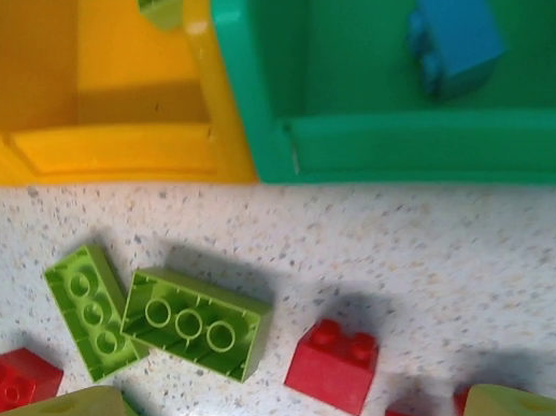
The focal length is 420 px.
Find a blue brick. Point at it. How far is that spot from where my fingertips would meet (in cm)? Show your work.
Where the fingertips would meet: at (293, 406), depth ~ 9.3 cm
Blue brick: at (457, 37), depth ~ 13.9 cm
Forward = object depth - fingertip depth = 13.9 - 9.3 = 4.6 cm
Right of the fingertips ~ 5.5 cm
Down from the fingertips ~ -10.6 cm
Straight-line distance = sqrt(forward**2 + right**2 + down**2) = sqrt(4.6**2 + 5.5**2 + (-10.6)**2) = 12.8 cm
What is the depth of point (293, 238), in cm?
19.3
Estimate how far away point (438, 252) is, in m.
0.18
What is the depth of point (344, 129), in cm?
14.1
